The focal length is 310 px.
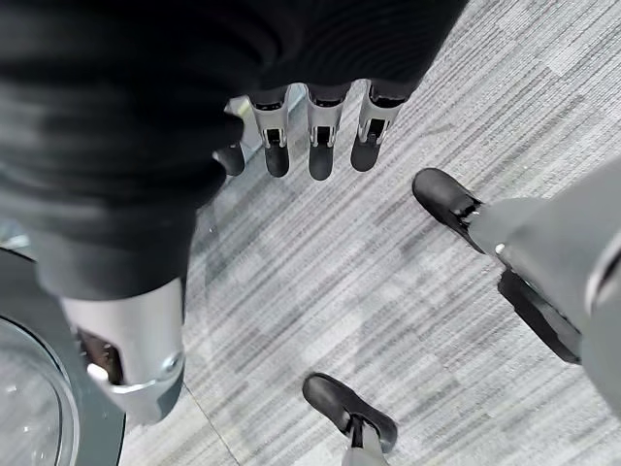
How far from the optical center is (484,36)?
0.529 metres

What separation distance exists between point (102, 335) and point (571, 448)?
77.1 centimetres

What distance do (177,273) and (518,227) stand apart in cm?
25.6

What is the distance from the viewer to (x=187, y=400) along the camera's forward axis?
0.679 meters

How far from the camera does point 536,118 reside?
1.689 ft

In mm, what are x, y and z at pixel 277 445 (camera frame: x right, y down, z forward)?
(-37, 405, 625)

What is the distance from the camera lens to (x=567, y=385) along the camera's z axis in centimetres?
52.0

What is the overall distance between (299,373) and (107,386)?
57.7 cm

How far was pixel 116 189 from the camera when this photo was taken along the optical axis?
53 mm

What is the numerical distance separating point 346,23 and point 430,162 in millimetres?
550

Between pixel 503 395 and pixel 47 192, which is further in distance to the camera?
pixel 503 395

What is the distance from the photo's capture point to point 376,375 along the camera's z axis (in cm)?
57.9

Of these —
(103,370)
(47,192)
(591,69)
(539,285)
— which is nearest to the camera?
(47,192)

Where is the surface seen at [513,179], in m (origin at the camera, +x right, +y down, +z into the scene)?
(0.372, -0.115, 0.523)

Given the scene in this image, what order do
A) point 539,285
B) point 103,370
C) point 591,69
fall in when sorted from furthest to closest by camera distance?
point 591,69
point 539,285
point 103,370

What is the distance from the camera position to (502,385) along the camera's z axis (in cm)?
54.0

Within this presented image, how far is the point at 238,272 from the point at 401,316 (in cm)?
33.2

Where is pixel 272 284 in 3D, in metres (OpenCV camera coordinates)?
(-0.047, 0.078, 0.619)

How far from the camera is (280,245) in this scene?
61.3cm

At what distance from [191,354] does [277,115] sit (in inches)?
25.69

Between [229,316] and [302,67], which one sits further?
[229,316]

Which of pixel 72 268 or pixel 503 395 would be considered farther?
pixel 503 395

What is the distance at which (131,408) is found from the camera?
0.284 feet
